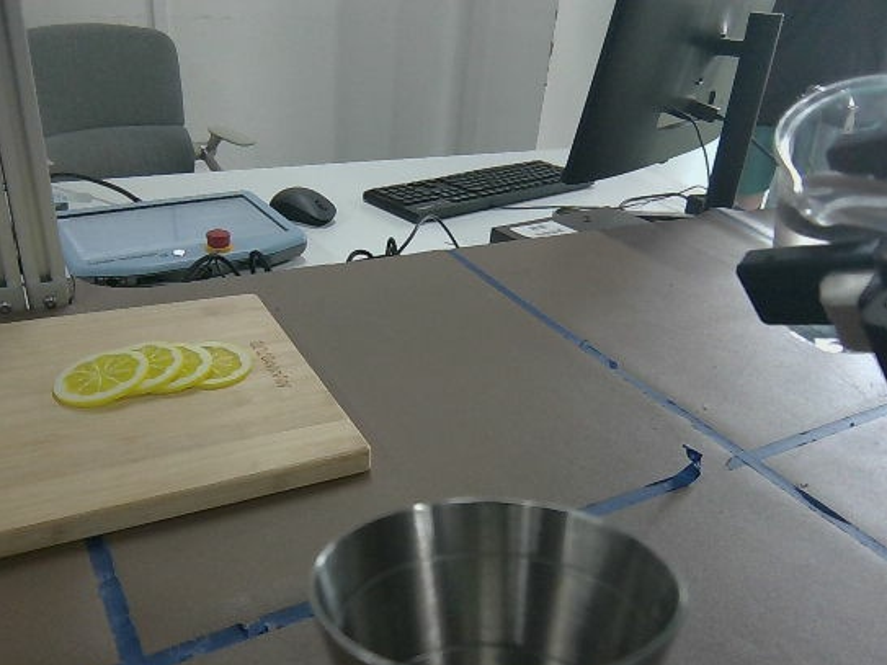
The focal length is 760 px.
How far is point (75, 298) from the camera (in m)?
0.611
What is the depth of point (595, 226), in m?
1.011
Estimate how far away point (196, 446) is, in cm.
44.3
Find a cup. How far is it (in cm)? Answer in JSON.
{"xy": [499, 633], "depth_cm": 18.7}
